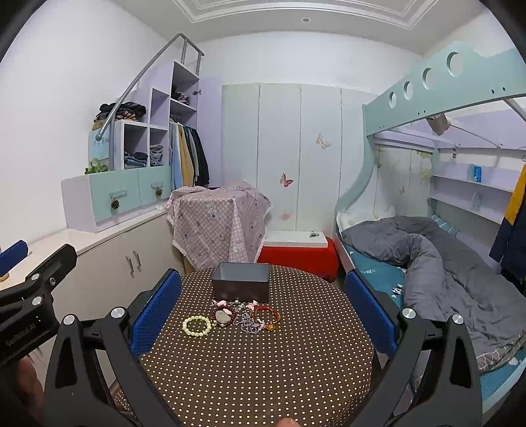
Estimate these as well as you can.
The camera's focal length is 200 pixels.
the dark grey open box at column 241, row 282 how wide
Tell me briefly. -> Roughly 14.1cm.
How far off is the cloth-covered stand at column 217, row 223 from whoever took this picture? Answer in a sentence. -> I'd estimate 126.8cm.
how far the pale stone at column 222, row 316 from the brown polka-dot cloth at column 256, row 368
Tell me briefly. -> 16.1cm
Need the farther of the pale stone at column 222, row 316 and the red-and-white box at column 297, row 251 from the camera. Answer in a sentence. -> The red-and-white box is the more distant one.
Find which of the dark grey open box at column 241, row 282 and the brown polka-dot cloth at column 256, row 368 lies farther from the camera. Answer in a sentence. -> The dark grey open box is the farther one.
